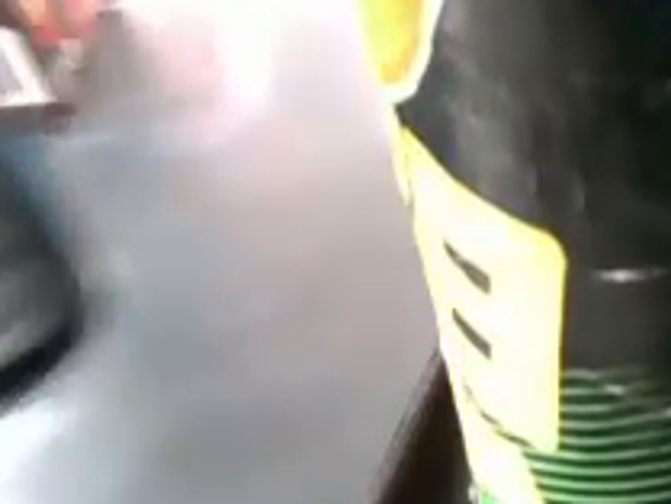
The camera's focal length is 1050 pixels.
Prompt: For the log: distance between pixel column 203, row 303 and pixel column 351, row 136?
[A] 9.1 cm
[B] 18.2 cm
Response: A

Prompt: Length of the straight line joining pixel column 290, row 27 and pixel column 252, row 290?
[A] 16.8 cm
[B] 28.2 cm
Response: A

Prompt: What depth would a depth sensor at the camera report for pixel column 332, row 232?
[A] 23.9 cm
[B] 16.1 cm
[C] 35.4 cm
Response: C

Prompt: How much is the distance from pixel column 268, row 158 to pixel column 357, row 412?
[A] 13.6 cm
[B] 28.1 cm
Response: A

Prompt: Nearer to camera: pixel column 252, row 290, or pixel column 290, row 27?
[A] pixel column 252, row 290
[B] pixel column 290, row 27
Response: A

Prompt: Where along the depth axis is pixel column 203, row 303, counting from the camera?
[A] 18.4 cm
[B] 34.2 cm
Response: B

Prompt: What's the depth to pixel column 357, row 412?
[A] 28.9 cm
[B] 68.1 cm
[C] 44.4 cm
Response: A

